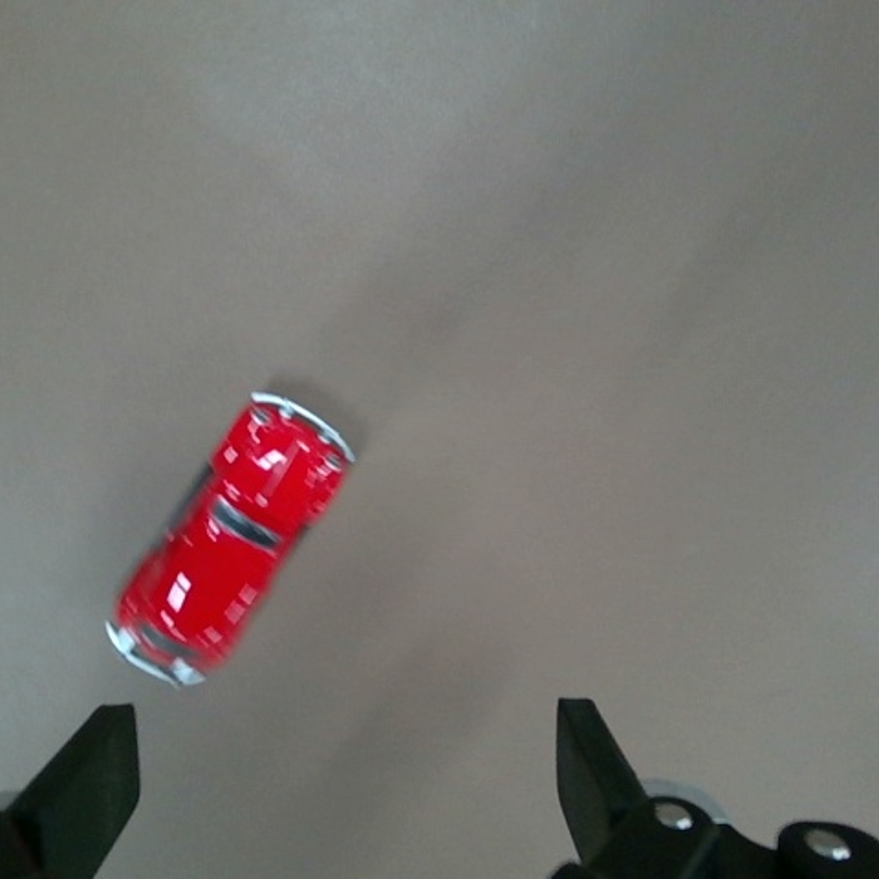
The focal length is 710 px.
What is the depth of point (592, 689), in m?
0.30
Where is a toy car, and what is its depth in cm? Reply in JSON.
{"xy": [277, 467], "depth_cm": 24.8}
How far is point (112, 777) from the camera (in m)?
0.14
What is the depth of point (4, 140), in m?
0.23
